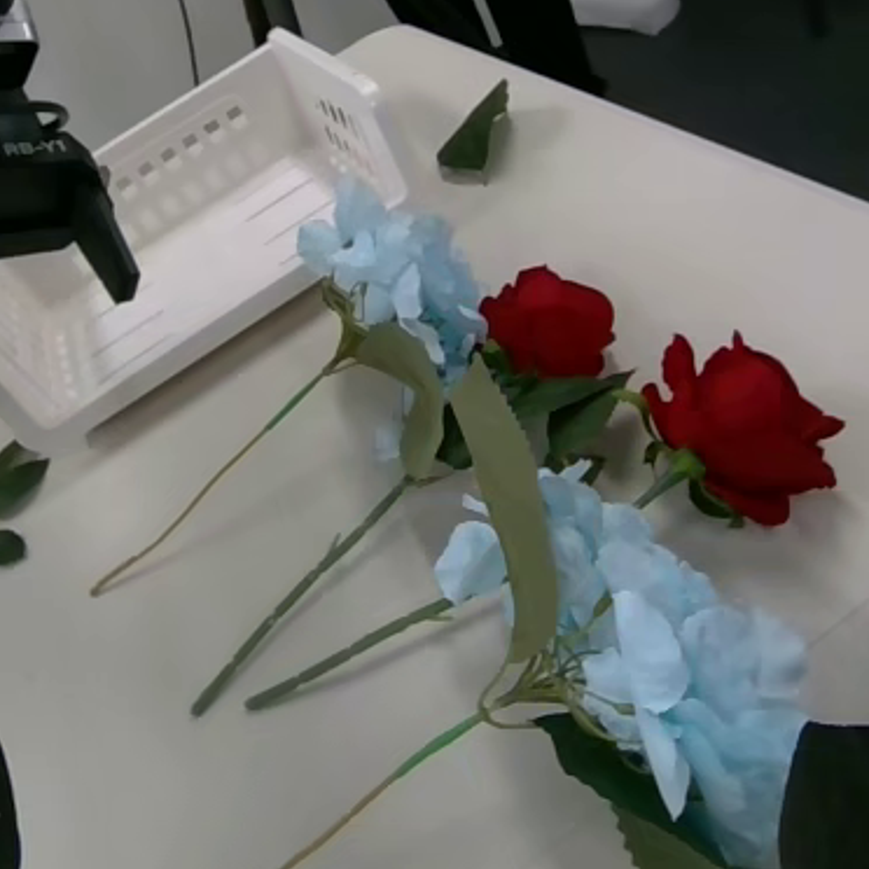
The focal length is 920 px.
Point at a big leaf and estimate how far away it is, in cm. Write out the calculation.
Location: (503, 463)
Edges: (475, 358), (542, 647)
Apparent span = √((542 − 475)² + (647 − 358)²) = 297 px
Physical span ≈ 10.6 cm
Depth = focal length × physical span ÷ apparent span = 920 × 10.6 ÷ 297 = 32.8 cm
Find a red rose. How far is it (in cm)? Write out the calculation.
Location: (751, 430)
Edges: (664, 353), (811, 490)
Apparent span = √((811 − 664)² + (490 − 353)²) = 201 px
Physical span ≈ 8.5 cm
Depth = focal length × physical span ÷ apparent span = 920 × 8.5 ÷ 201 = 38.9 cm
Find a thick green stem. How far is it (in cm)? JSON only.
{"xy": [323, 669], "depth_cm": 45.7}
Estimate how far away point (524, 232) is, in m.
0.672
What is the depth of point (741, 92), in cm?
201.7
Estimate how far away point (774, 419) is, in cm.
38.1
